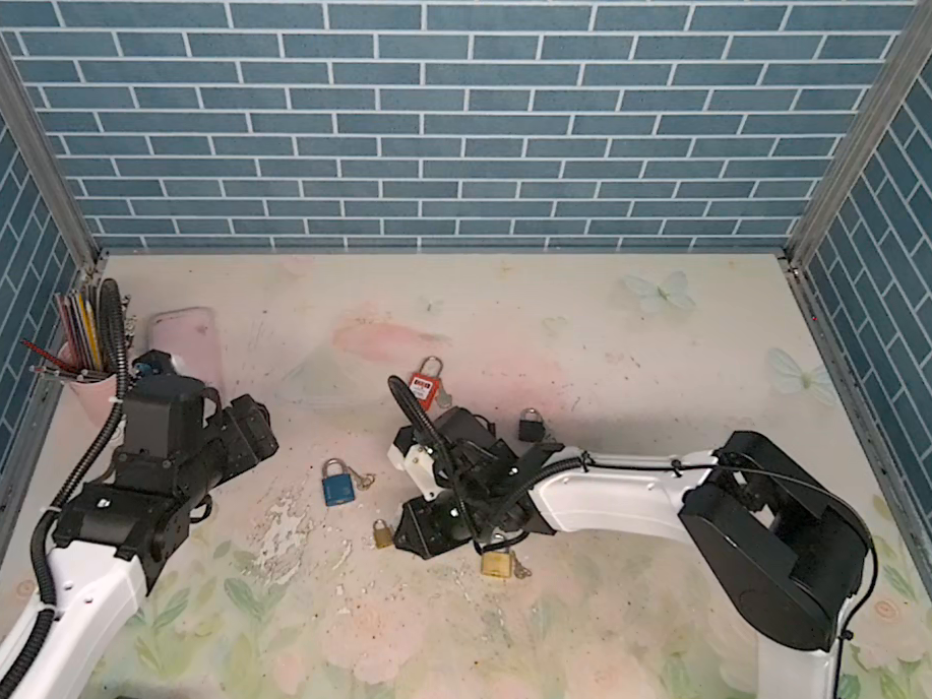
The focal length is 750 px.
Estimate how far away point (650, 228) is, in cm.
125.1
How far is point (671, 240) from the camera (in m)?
1.269
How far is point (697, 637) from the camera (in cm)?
83.0
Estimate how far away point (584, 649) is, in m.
0.825
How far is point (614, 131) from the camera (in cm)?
109.6
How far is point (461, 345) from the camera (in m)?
1.113
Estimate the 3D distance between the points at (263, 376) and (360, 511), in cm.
25.4
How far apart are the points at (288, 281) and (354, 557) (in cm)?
47.0
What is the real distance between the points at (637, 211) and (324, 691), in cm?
84.3
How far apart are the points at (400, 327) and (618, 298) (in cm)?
34.8
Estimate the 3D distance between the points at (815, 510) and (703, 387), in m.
0.578
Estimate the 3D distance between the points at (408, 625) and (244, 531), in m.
0.230
